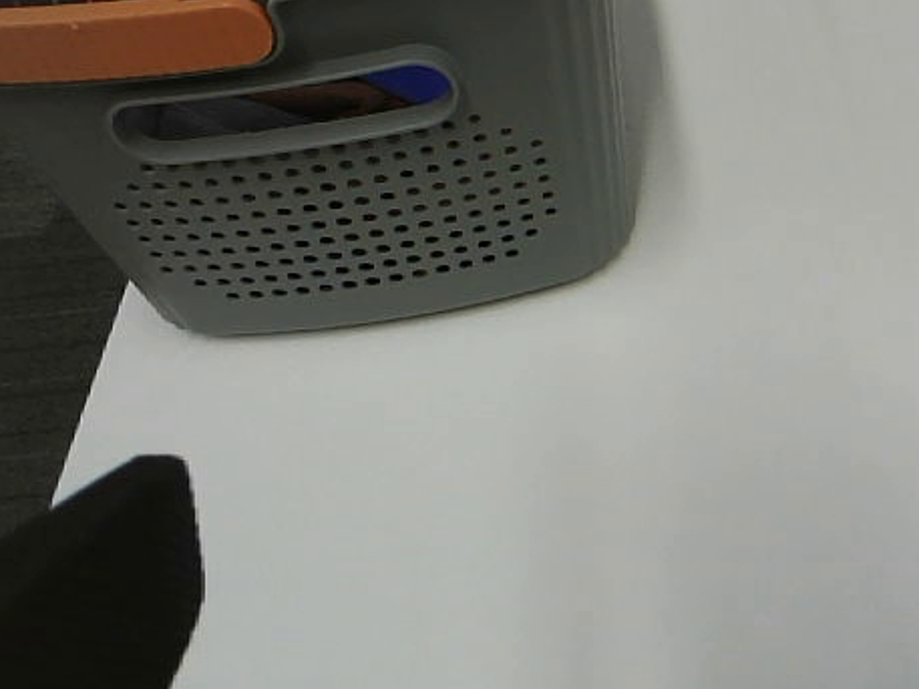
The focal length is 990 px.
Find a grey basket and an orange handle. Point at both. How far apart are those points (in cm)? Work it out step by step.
Grey basket: pixel (383, 207), depth ≈ 39.3 cm
Orange handle: pixel (109, 37), depth ≈ 31.0 cm
Difference across the image ≈ 8.2 cm
Depth difference = 39.3 - 31.0 = 8.3 cm
Straight-line distance = √(difference across the image² + depth difference²) = √(8.2² + 8.3²) = 11.7 cm
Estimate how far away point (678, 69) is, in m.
0.55
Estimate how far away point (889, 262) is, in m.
0.45
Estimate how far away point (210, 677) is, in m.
0.36
